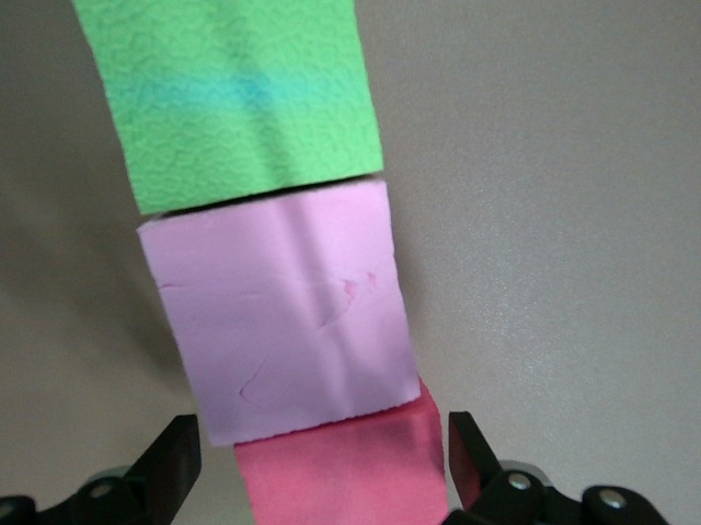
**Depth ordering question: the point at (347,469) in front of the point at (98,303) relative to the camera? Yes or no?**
Yes.

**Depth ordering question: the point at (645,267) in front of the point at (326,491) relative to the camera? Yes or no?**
No.

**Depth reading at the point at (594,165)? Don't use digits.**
Sixteen centimetres.

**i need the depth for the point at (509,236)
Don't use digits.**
Seventeen centimetres.

